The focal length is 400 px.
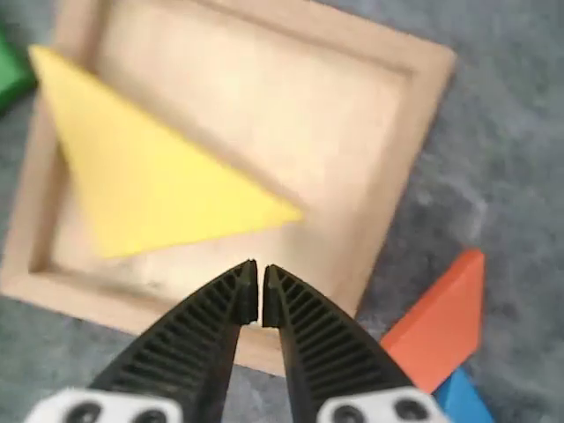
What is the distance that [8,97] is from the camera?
0.429ft

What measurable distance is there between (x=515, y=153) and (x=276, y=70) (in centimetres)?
8.7

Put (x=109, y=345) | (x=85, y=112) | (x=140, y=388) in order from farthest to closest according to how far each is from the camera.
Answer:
(x=109, y=345) → (x=85, y=112) → (x=140, y=388)

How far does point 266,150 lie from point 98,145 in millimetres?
54

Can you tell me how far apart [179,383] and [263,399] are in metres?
0.08

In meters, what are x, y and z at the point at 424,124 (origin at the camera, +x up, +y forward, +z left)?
(0.028, 0.128, -0.043)

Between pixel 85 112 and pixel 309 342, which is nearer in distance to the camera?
pixel 309 342

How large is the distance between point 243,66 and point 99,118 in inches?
1.94

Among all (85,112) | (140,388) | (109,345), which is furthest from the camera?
(109,345)

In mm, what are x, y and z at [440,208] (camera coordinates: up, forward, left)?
(1, 142, -53)

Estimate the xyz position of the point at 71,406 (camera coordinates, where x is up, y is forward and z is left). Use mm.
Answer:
(-34, 70, 39)

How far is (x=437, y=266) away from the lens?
0.479ft

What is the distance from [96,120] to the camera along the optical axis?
0.12m

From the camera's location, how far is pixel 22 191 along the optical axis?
13.3 centimetres

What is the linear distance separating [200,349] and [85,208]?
0.07 metres

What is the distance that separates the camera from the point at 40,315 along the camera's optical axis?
14.8cm

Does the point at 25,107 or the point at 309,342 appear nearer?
the point at 309,342

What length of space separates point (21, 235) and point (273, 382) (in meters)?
0.10

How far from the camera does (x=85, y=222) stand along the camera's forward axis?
0.462 feet

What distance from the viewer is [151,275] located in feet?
0.47

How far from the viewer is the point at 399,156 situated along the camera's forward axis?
5.17 inches

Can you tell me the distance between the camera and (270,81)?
5.27 inches

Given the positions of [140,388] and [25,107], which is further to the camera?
[25,107]
